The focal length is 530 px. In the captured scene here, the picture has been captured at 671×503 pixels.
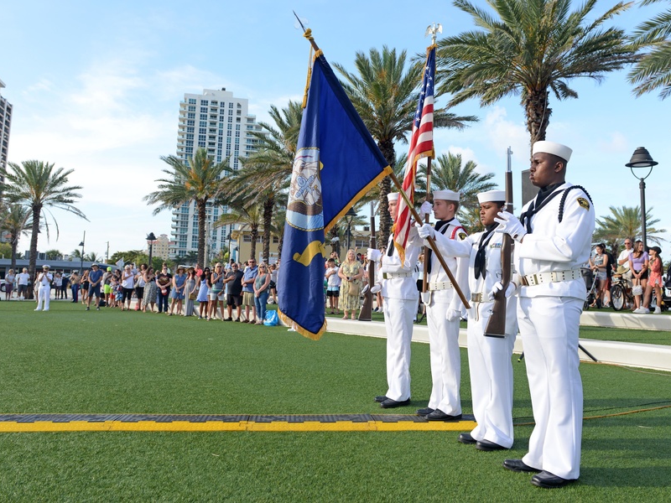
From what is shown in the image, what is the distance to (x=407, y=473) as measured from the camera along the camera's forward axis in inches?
136

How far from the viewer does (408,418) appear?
16.1 ft

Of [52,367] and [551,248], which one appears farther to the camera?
[52,367]

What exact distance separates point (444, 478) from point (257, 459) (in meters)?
1.27

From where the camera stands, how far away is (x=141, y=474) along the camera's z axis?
10.9ft

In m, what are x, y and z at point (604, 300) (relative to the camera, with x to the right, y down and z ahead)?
(8.22, 1.50, 15.92)

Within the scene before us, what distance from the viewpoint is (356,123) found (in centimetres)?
533

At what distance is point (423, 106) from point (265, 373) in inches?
157

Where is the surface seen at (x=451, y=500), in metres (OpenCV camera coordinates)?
(0.68, 1.45, 3.05)

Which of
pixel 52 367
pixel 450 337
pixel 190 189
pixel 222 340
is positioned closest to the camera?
pixel 450 337

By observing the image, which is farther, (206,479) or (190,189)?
(190,189)

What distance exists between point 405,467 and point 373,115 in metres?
18.6

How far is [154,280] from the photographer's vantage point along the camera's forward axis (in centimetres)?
2311

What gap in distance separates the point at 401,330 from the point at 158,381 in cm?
294

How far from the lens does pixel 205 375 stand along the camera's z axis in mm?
6833

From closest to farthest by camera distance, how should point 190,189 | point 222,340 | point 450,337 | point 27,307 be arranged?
1. point 450,337
2. point 222,340
3. point 27,307
4. point 190,189

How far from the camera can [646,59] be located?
13.0 metres

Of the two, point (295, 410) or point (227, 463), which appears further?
point (295, 410)

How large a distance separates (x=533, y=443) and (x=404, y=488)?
1.01 m

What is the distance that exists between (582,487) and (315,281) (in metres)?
2.82

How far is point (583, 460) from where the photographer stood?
12.5 feet

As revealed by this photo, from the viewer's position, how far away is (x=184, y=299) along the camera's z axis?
21.6 metres

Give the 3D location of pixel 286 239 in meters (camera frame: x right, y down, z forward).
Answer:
(-0.48, -0.12, 5.25)
